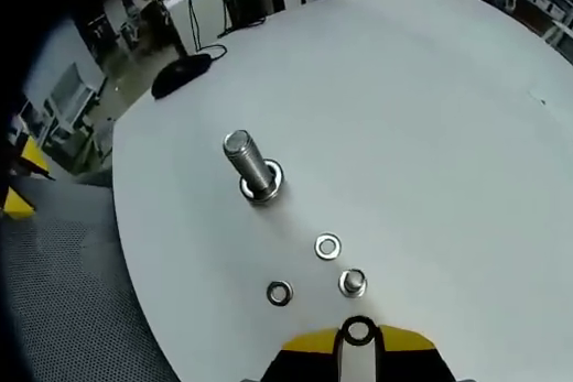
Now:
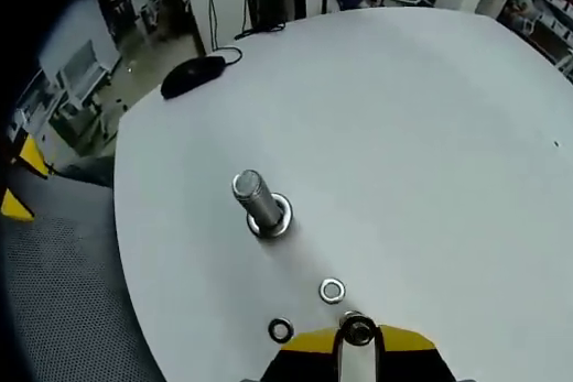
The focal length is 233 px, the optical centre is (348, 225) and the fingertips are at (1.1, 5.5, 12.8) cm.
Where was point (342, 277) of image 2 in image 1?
[337, 234]
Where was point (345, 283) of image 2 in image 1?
[340, 239]
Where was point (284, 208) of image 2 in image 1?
[275, 172]
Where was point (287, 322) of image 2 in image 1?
[286, 284]
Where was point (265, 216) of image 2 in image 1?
[255, 177]
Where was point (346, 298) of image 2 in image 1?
[342, 254]
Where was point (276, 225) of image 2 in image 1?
[267, 187]
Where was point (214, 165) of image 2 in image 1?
[206, 152]
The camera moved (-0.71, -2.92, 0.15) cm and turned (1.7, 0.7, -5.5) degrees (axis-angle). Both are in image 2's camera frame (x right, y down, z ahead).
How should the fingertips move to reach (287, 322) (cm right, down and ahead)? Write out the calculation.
Same point in image 1: (286, 284)
Lens distortion: too large to triangulate
Depth by eye ≈ 15.7 cm
Right of the camera ≈ -4.5 cm
Down from the camera ≈ 7.2 cm
Offset = (right, down, depth) - fingertips = (-4.5, 7.2, 15.7) - (1.1, 5.5, 12.8) = (-5.6, 1.7, 2.9) cm
Would closing now pinch that exact spot? no
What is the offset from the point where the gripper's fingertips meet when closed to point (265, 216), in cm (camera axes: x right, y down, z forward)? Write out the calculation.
Same point in image 1: (255, 177)
Lens distortion: too large to triangulate
Depth by eye ≈ 14.7 cm
Right of the camera ≈ -5.6 cm
Down from the camera ≈ -0.6 cm
Offset = (right, down, depth) - fingertips = (-5.6, -0.6, 14.7) - (1.1, 5.5, 12.8) = (-6.7, -6.1, 1.9) cm
Would closing now pinch that exact spot? no
